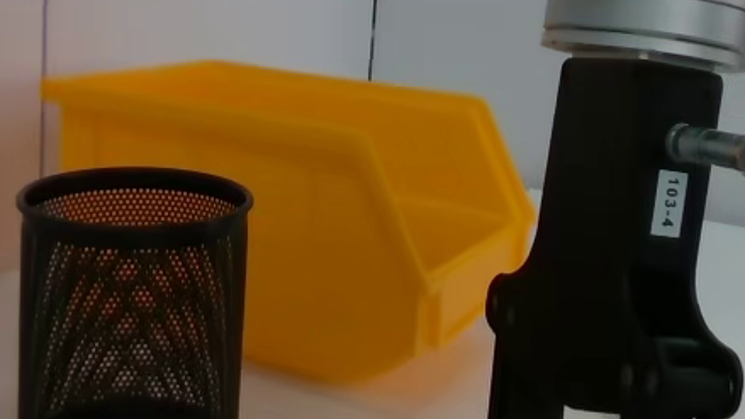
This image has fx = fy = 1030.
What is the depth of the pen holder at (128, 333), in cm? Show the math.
True size: about 7.7 cm
Opposite edges: (19, 330), (243, 330)
Apparent size = 243 - 19 = 224 px
Distance = focal length * true size / apparent size = 1030 * 7.7 / 224 = 35.4 cm
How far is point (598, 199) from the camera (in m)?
0.272
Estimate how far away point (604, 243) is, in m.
0.271
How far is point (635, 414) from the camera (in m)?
0.262
